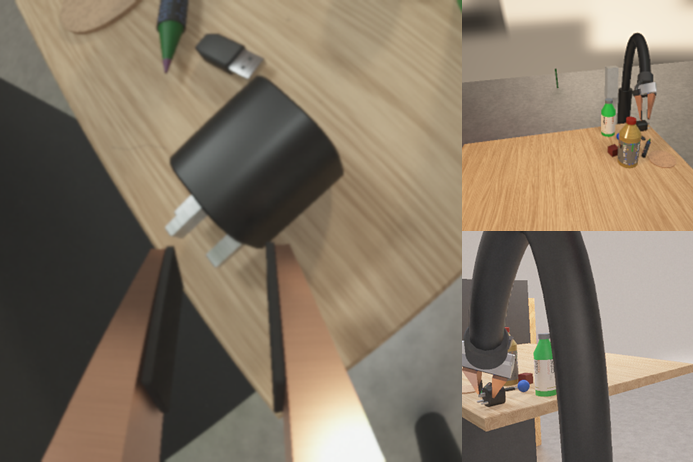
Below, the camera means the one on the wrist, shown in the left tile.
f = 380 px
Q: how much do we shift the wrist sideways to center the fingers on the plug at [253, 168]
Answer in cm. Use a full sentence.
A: The side offset from the fingertips to the plug at [253, 168] works out to 0.9 cm right.
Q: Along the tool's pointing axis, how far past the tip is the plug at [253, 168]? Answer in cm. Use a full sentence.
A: Along where the gripper points, the separation between its tips and the plug at [253, 168] is 1.5 cm.
